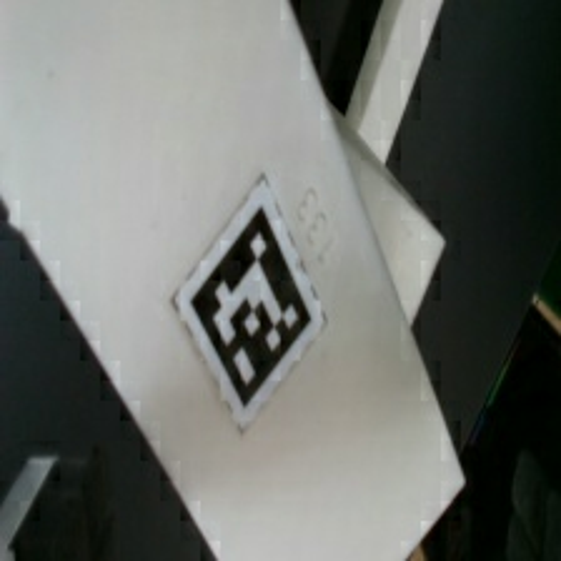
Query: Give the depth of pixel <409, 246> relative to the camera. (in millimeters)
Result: approx. 127 mm
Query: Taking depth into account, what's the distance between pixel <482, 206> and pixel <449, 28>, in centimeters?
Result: approx. 7.6 cm
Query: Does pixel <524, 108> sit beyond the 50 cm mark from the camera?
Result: no
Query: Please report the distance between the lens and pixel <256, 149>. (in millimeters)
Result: approx. 84 mm
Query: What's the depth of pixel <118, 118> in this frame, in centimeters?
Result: approx. 7.9 cm
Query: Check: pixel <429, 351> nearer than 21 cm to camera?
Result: no
